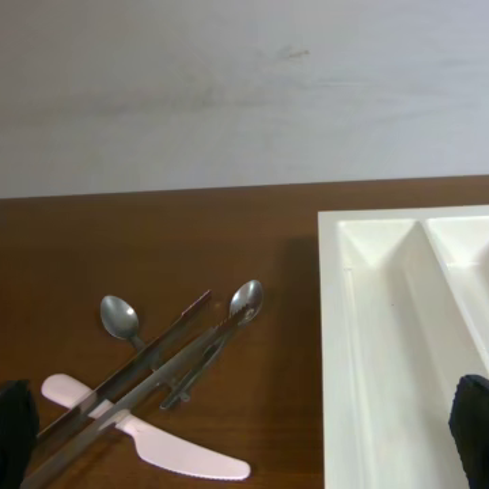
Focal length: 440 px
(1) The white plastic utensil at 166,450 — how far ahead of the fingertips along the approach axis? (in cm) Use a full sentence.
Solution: The forward distance from the fingertips along the gripper's axis to the white plastic utensil at 166,450 is 11.8 centimeters.
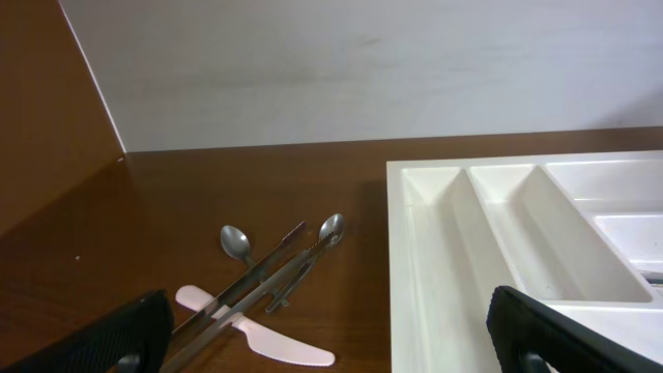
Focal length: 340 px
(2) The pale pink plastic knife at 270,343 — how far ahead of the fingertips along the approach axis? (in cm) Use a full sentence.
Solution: The forward distance from the fingertips along the gripper's axis to the pale pink plastic knife at 270,343 is 11.8 centimeters.
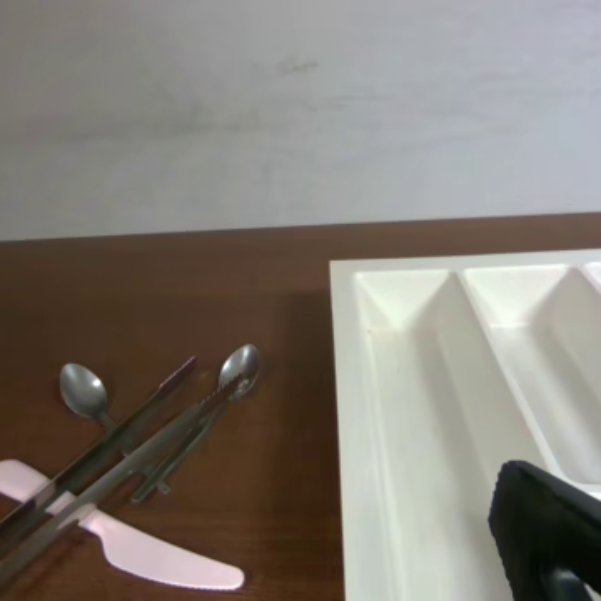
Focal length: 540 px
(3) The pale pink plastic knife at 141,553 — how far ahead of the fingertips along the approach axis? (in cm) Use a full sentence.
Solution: The forward distance from the fingertips along the gripper's axis to the pale pink plastic knife at 141,553 is 11.8 centimeters.
